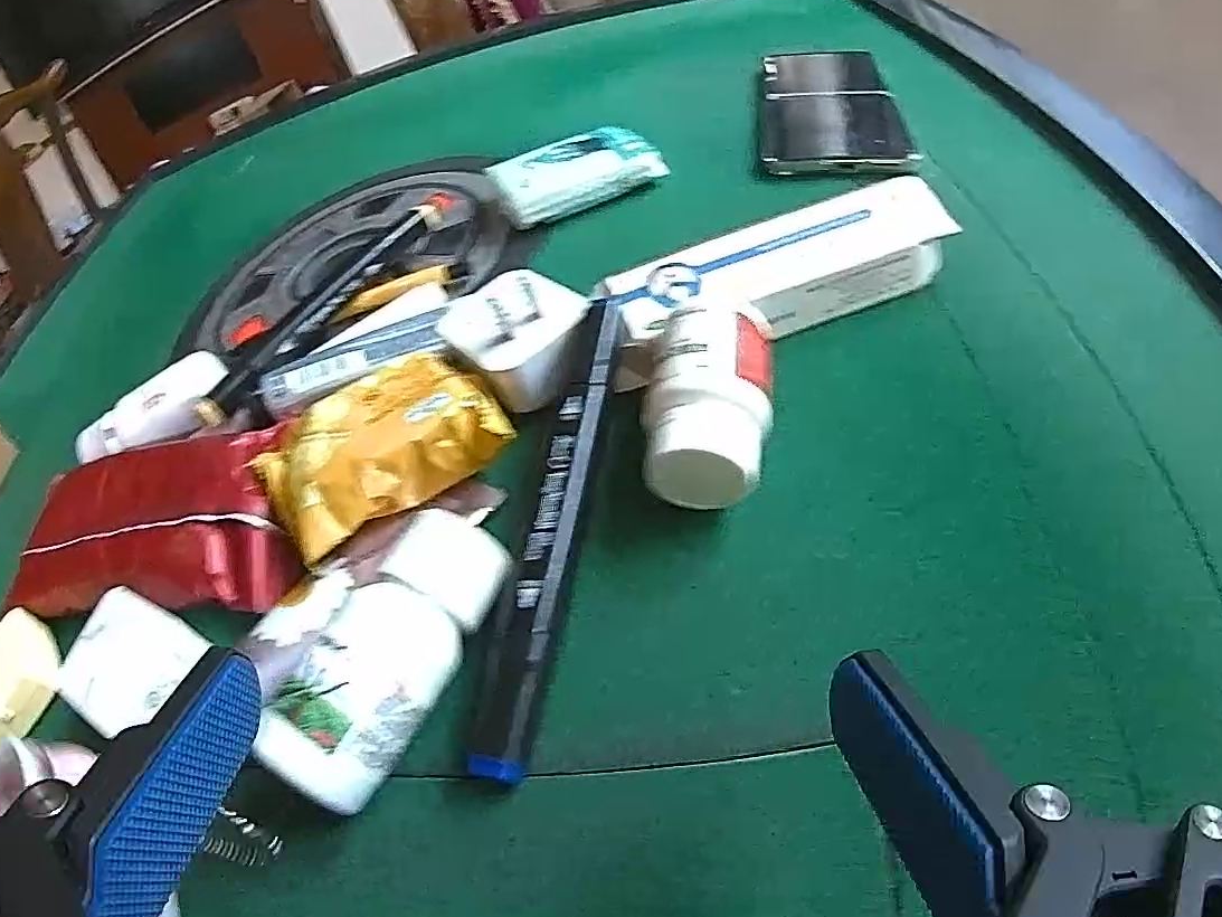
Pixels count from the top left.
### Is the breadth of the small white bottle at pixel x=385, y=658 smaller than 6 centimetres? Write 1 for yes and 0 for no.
1

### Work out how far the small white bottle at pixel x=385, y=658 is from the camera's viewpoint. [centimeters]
15.7

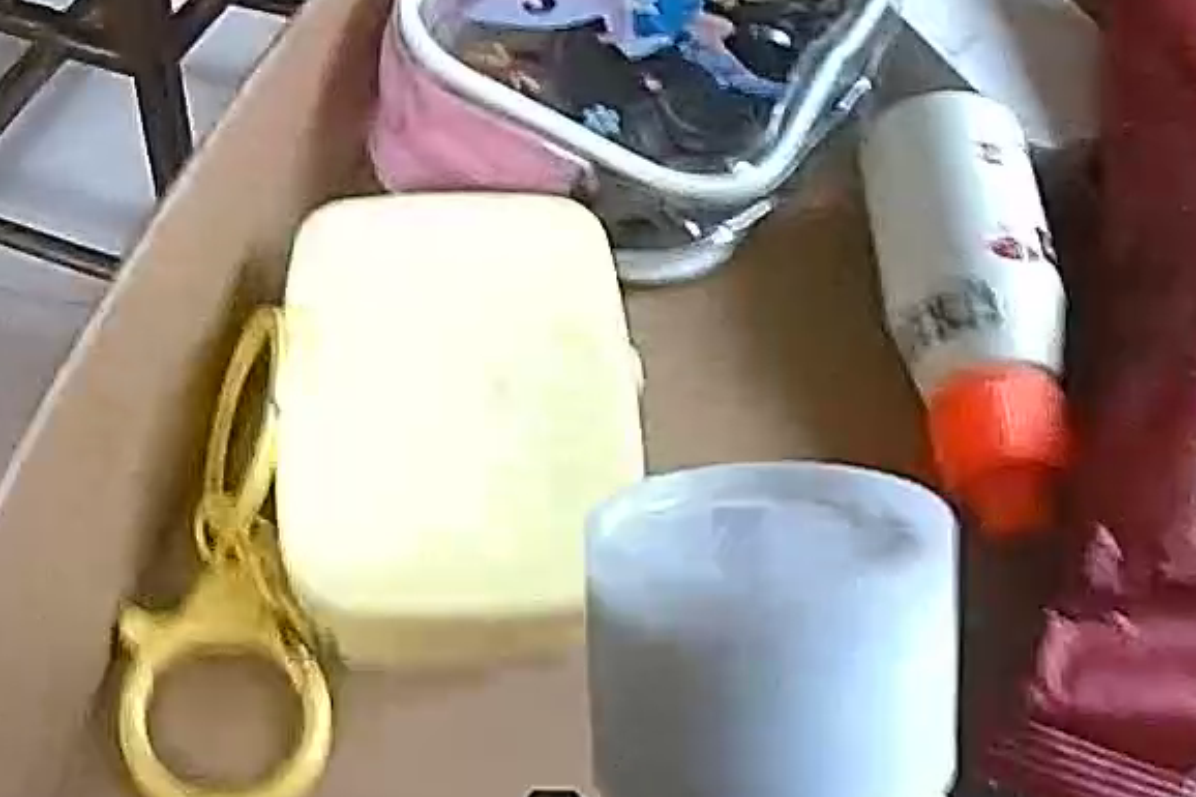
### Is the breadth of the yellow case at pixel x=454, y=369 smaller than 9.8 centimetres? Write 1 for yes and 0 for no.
1

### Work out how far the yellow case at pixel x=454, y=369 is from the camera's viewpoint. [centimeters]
15.8

